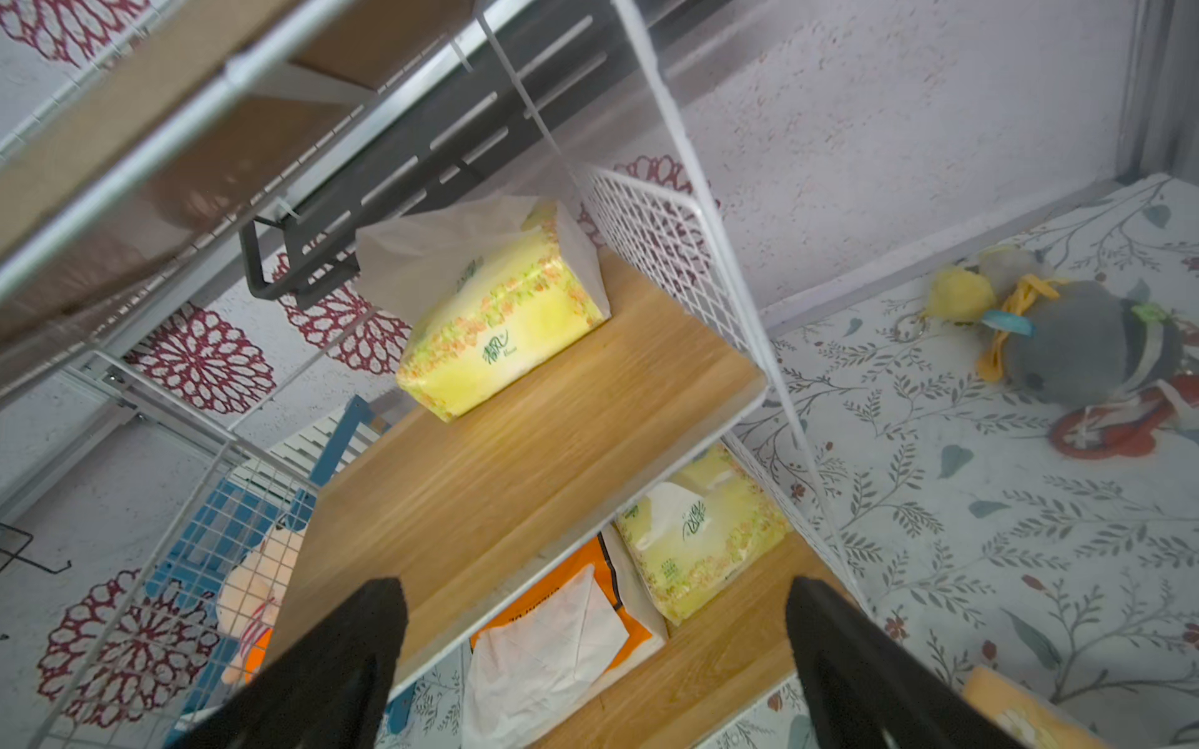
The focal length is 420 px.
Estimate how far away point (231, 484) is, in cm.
63.5
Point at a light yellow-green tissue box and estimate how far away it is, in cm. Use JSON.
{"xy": [705, 521], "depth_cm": 34.0}
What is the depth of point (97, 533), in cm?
54.9
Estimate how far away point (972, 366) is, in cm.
36.9
